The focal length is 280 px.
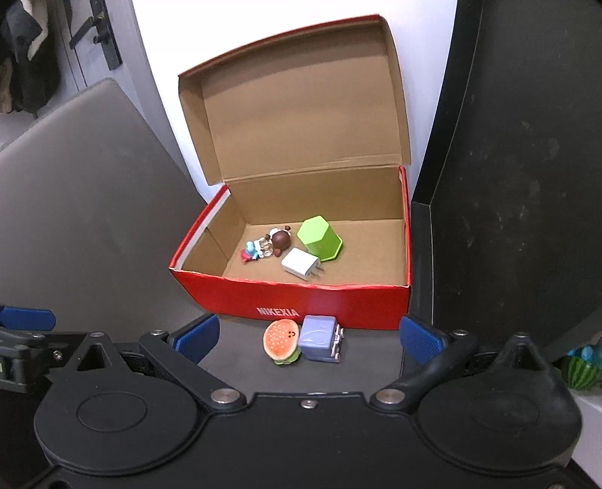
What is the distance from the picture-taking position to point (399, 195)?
405 millimetres

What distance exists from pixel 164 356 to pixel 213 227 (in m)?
0.386

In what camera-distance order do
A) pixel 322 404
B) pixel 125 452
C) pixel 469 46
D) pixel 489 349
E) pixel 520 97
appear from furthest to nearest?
pixel 469 46
pixel 520 97
pixel 489 349
pixel 322 404
pixel 125 452

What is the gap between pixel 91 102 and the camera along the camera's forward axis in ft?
0.903

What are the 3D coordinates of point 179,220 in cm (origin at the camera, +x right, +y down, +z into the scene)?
(-21.6, -4.4, 43.2)

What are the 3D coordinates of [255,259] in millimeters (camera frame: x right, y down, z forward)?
(-88, 21, 454)

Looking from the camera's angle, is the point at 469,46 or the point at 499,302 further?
the point at 469,46

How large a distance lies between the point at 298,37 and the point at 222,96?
0.156 metres

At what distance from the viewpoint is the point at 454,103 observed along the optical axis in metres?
0.306

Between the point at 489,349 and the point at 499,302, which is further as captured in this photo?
the point at 499,302

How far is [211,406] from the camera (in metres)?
0.054

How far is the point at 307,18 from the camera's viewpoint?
0.961 ft

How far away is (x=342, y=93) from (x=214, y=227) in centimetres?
28.5

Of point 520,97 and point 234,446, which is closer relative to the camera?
point 234,446

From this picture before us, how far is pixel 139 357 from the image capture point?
78 millimetres

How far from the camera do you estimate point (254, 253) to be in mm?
455

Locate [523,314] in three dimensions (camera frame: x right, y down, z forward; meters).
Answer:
(0.137, 0.044, 0.137)

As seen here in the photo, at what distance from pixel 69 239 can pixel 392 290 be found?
394 millimetres

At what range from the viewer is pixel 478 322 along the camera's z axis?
196 millimetres

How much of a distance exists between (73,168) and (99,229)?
0.310 feet

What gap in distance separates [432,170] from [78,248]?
0.526 metres

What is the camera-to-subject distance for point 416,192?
1.440 ft

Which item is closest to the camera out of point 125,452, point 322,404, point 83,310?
point 125,452
